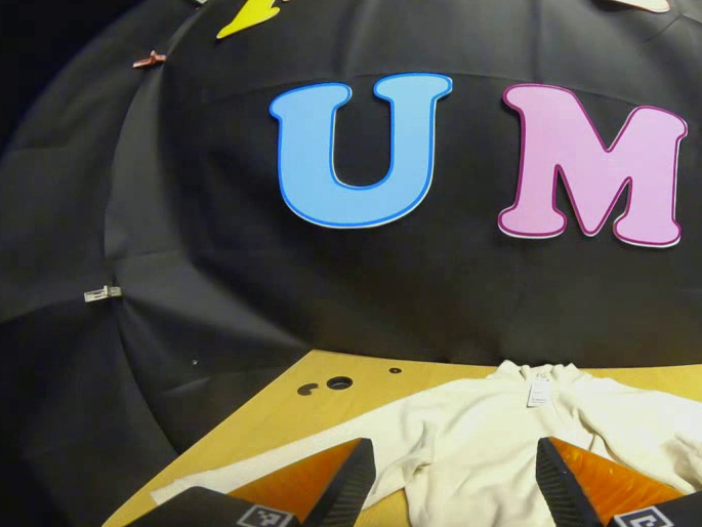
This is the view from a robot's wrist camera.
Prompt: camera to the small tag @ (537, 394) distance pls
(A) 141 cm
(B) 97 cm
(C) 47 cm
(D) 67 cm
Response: C

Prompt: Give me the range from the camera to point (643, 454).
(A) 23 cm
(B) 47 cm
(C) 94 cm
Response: A

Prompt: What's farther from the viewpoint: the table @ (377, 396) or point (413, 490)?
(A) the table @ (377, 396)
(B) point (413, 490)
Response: A

